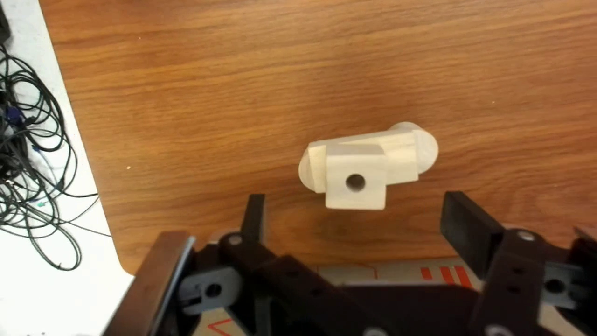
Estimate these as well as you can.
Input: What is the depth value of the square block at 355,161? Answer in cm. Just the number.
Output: 19.4
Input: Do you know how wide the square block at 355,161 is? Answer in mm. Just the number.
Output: 34
